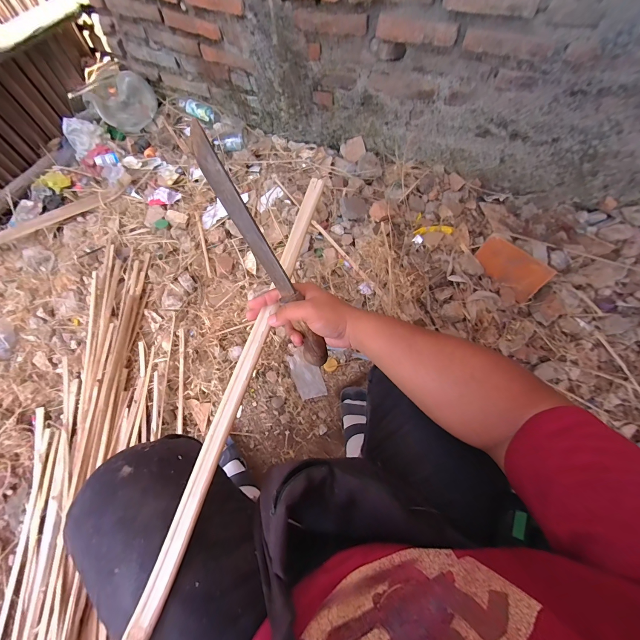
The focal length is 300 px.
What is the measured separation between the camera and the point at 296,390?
821mm

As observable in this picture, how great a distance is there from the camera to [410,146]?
106.2cm

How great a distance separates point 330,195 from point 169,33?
0.778 meters

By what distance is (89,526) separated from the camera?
32.5cm

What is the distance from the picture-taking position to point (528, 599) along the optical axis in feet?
0.683

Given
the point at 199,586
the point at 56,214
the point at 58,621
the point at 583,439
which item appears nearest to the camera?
the point at 583,439

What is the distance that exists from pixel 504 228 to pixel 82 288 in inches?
53.83

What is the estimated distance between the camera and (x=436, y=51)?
830mm

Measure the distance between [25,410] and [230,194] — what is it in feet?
2.971

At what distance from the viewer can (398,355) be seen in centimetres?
35.7

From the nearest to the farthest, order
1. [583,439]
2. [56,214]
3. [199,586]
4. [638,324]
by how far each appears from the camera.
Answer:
1. [583,439]
2. [199,586]
3. [638,324]
4. [56,214]

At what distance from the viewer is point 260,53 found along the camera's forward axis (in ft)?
3.066

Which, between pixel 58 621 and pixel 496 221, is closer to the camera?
pixel 58 621

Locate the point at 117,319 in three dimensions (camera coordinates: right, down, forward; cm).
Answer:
(-58.8, -0.2, 85.8)

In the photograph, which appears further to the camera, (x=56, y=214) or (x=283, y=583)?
(x=56, y=214)

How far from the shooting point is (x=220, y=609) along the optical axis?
32.1cm

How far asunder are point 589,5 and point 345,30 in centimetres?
58.3

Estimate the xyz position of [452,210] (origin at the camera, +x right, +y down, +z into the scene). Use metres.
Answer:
(0.448, -0.371, 1.000)

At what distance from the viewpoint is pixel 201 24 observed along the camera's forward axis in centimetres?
94.4

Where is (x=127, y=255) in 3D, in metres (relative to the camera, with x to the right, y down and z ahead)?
(-0.616, -0.208, 0.945)

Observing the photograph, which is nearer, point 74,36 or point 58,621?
point 58,621

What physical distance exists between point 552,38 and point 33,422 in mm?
1672
